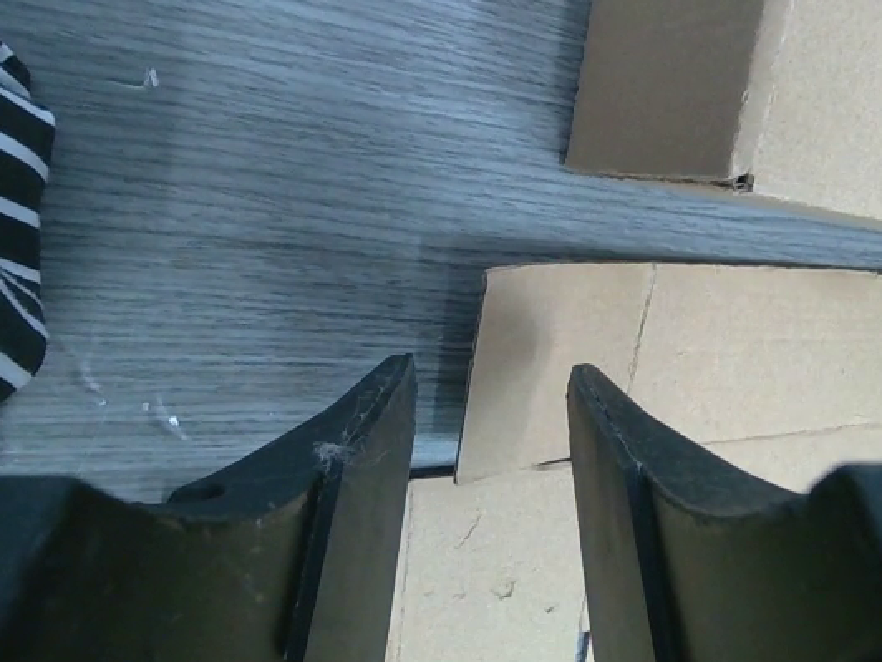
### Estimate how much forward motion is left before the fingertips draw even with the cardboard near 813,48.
2.7 cm

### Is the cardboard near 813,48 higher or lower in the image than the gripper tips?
higher

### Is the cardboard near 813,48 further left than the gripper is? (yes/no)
no

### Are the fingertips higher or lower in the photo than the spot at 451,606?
higher

